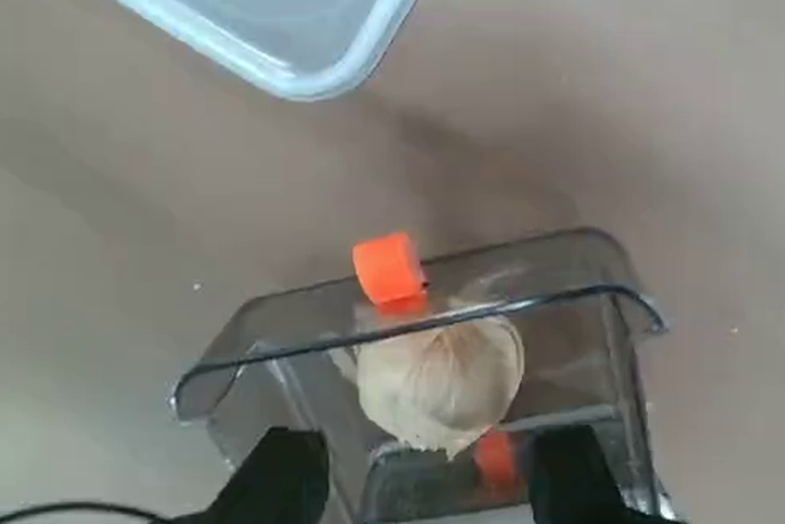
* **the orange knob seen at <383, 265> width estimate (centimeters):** 1.7
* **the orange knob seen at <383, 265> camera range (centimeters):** 16.3
